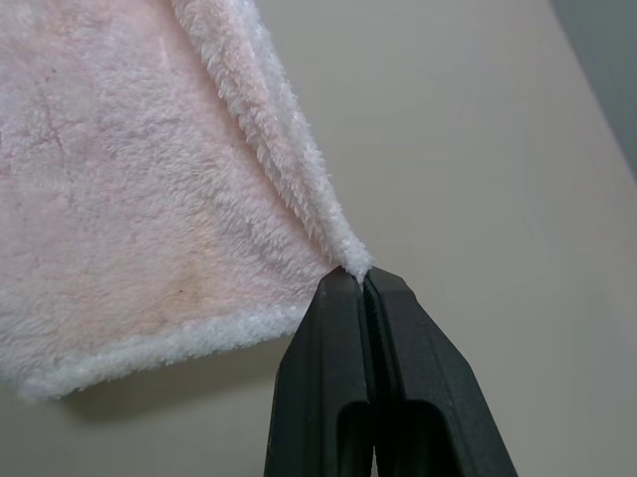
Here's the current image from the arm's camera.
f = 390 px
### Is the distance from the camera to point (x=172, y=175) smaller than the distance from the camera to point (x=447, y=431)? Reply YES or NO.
NO

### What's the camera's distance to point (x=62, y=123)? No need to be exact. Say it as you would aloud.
ten centimetres

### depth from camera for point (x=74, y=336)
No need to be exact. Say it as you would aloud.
ten centimetres

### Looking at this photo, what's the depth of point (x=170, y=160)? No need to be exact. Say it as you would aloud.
eleven centimetres

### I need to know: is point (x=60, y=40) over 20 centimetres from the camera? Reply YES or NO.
NO

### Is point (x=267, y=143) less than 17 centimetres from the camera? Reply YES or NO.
YES

